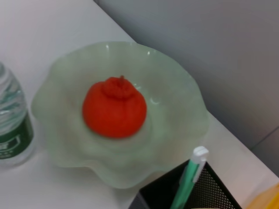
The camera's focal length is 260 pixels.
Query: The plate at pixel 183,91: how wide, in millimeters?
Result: I'd estimate 216 millimeters.
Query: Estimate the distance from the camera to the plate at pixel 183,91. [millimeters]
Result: Depth: 381 millimeters.
